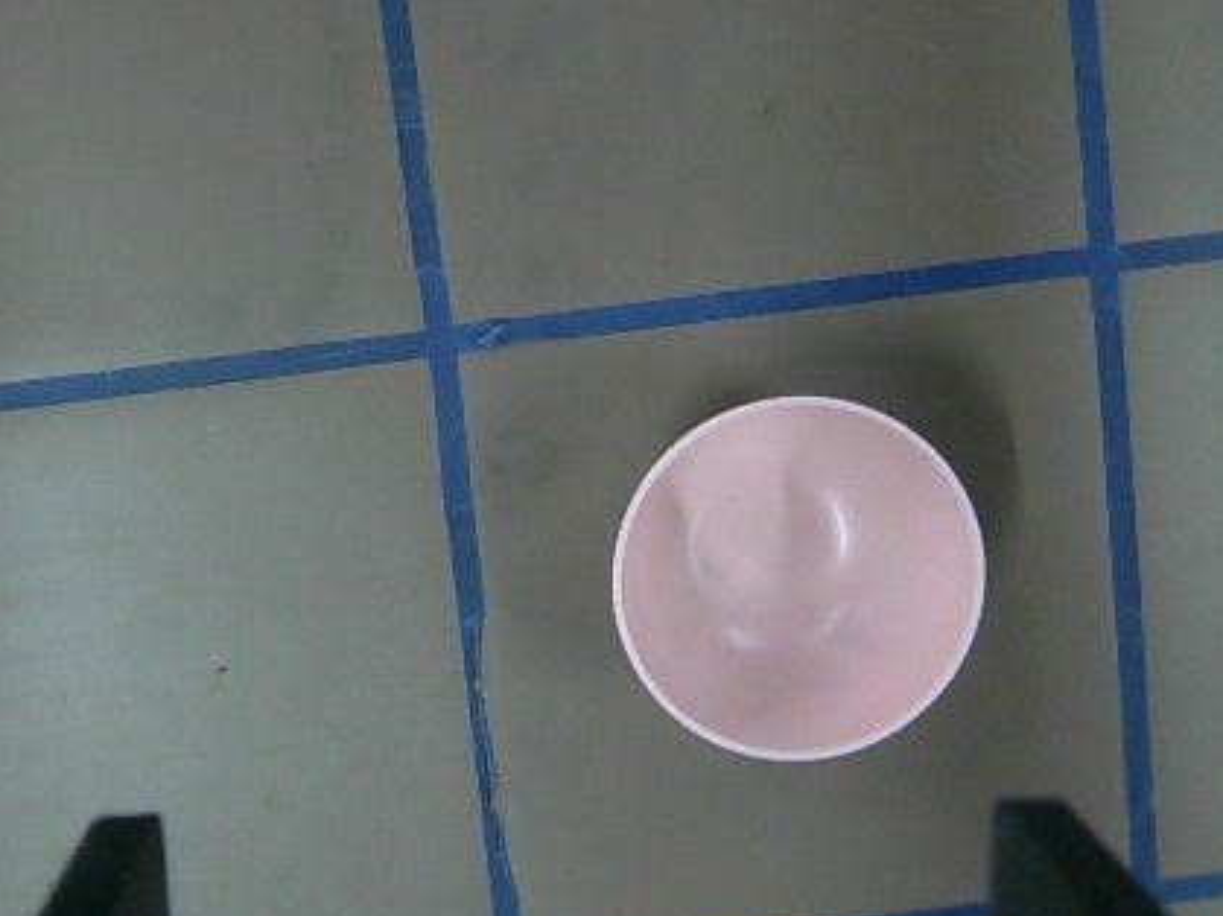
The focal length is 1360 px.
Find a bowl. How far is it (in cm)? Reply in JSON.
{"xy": [798, 558], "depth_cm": 48.7}
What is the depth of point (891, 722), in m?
0.45
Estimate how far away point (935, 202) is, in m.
0.48
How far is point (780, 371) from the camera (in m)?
0.48
